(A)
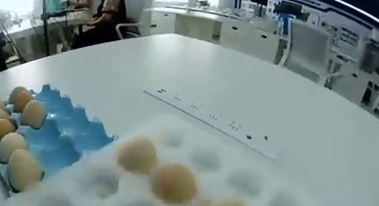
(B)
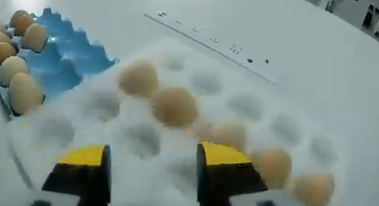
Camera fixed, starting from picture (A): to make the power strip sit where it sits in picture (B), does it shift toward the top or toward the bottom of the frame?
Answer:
Toward the top
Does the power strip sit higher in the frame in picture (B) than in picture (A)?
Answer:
Yes
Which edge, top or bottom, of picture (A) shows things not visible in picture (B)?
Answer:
Top
